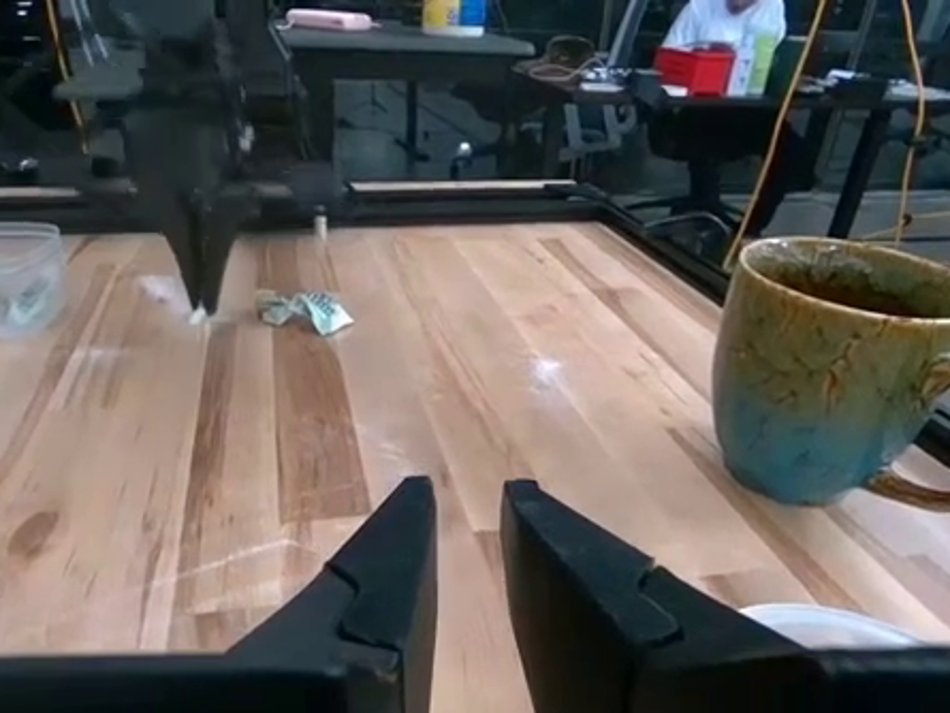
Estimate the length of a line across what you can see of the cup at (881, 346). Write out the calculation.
True size ~ 12.1 cm
Endpoints: (875, 491), (886, 248)
Size in the image = sqrt((886 - 875)**2 + (491 - 248)**2) = 243 px
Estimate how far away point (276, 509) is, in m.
0.332
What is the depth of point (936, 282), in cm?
32.2
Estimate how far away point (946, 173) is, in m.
3.810
